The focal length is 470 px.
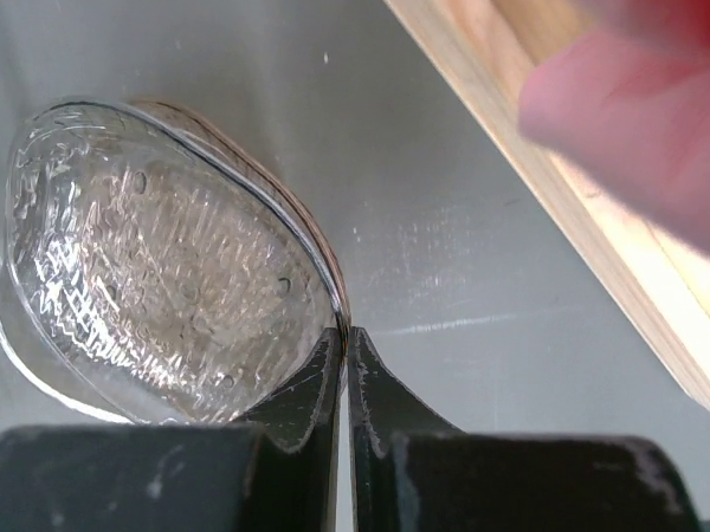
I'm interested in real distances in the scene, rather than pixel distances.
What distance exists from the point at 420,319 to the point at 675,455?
20.7cm

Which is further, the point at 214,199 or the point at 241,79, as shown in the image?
the point at 241,79

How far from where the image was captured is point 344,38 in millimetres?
217

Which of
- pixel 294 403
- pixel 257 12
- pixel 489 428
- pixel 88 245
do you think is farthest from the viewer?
pixel 489 428

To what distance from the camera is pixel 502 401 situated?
28.2cm

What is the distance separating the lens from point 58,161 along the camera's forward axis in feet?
0.544

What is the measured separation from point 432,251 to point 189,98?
5.61 inches

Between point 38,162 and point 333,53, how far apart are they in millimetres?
132

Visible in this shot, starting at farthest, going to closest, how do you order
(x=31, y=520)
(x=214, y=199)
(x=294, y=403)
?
(x=214, y=199)
(x=294, y=403)
(x=31, y=520)

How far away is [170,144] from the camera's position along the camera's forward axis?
0.508 feet

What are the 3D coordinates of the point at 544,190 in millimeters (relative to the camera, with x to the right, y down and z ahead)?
(93, -37, 227)

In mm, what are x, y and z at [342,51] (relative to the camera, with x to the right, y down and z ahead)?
(-6, -101, 218)

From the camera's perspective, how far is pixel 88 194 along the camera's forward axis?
169 mm

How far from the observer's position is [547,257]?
25.6 centimetres

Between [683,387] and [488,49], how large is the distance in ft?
0.811

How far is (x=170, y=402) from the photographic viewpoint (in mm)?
184

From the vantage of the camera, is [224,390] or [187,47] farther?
[187,47]

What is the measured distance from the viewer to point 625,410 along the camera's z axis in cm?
29.0

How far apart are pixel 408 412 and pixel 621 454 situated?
52mm

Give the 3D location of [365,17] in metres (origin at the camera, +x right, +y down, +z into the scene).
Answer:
(0.005, -0.115, 0.215)

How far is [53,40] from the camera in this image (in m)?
0.208

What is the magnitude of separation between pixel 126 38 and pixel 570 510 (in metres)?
0.246

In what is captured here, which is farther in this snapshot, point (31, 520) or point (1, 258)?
point (1, 258)
